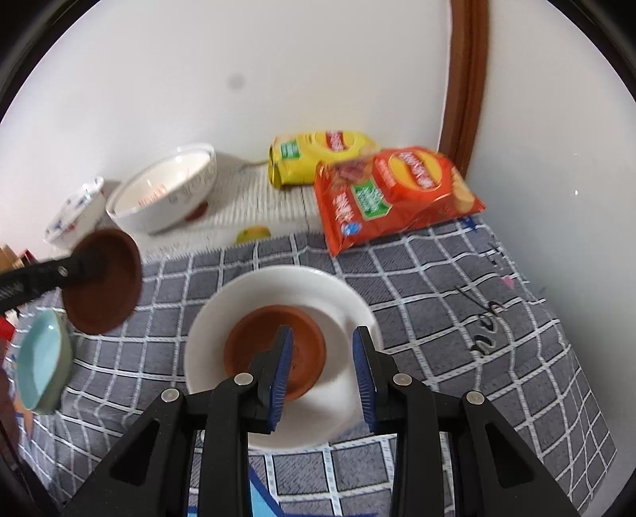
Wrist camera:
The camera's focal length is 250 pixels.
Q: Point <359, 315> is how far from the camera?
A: 0.152 m.
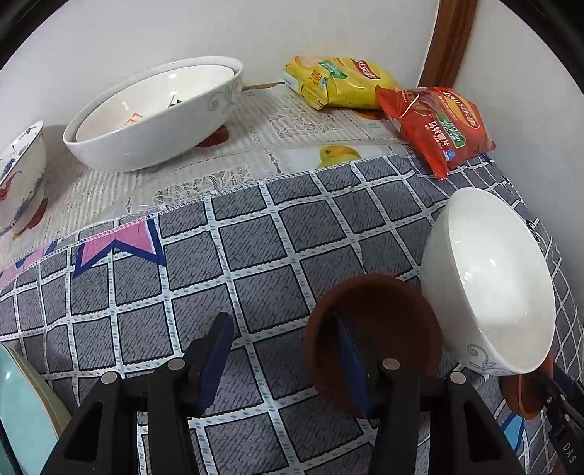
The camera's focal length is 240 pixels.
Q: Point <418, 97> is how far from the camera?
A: 0.195 m.
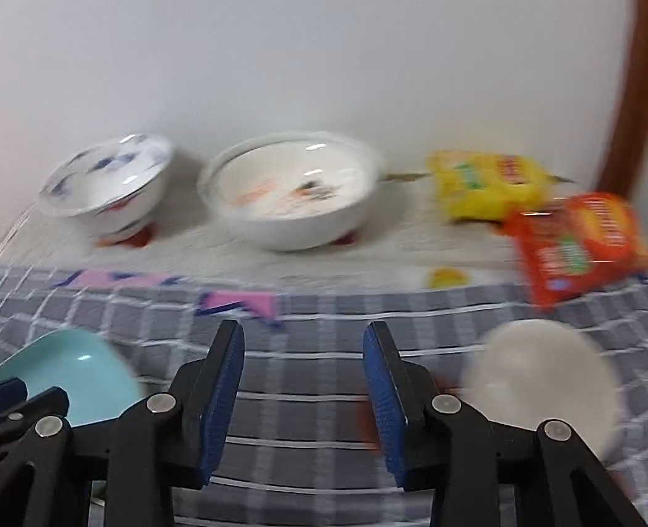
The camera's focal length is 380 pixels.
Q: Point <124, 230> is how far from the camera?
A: 0.408 m.
